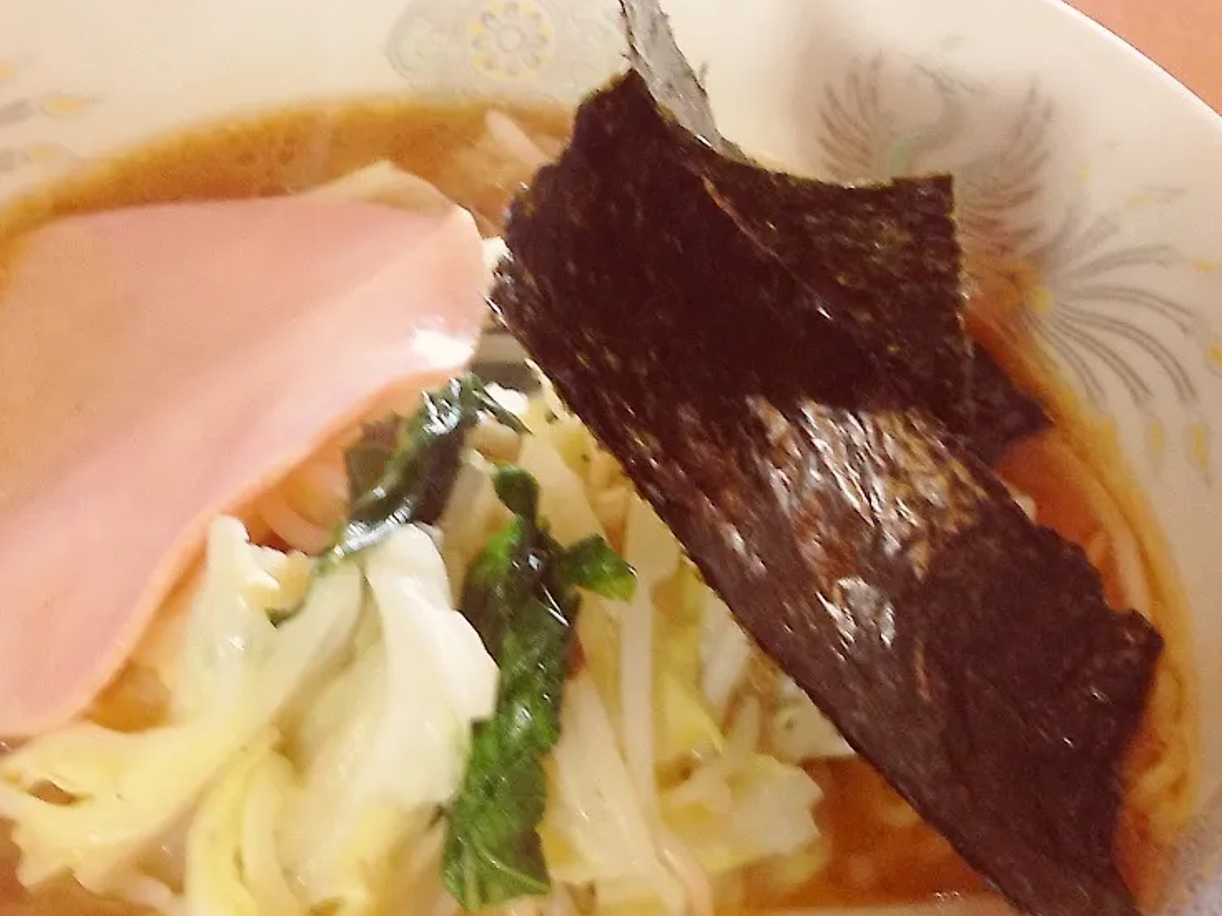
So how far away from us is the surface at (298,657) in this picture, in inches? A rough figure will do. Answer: 9 inches, roughly.
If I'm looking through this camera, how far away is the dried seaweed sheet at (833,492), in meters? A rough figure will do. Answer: 0.23 meters.
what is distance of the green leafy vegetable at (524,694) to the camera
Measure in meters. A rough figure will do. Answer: 0.24 meters or so.
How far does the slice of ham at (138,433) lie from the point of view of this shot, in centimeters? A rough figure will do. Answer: It's roughly 27 centimeters from the lens.
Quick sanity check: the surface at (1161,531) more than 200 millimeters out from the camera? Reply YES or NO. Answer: YES
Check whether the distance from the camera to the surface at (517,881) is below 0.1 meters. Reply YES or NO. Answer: NO
